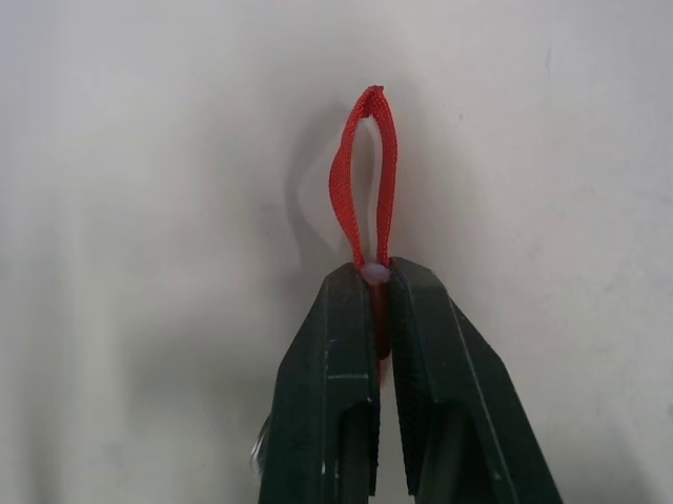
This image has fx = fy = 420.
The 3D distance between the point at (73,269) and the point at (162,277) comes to 26 mm.
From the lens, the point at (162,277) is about 108 mm away.
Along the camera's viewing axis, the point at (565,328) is 94 mm out.
